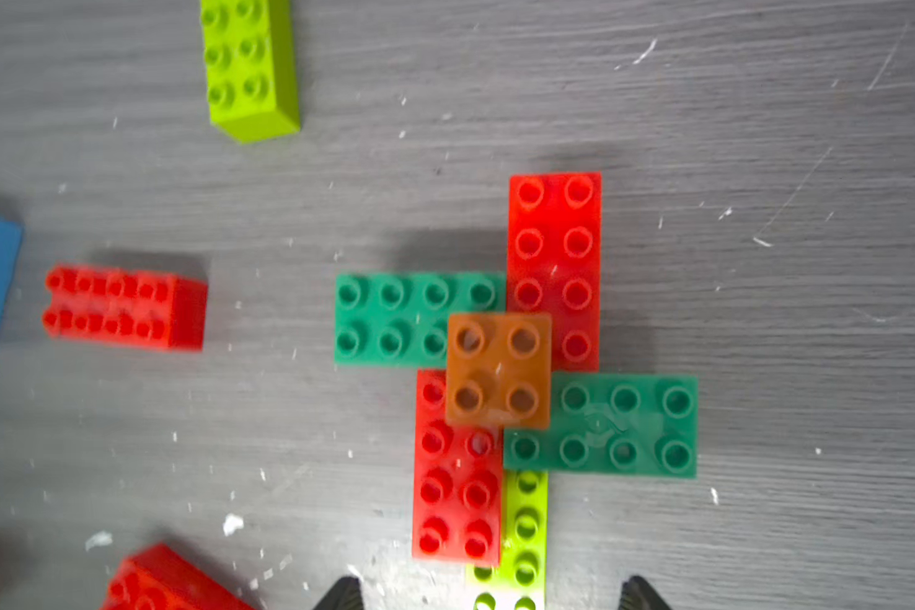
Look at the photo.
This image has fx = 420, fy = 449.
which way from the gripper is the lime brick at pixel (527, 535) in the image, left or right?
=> right
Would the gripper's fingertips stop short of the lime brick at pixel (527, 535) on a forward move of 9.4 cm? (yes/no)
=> No
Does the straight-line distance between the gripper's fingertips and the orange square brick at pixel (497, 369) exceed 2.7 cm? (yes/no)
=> Yes
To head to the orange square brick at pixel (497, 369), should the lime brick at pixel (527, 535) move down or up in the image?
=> up
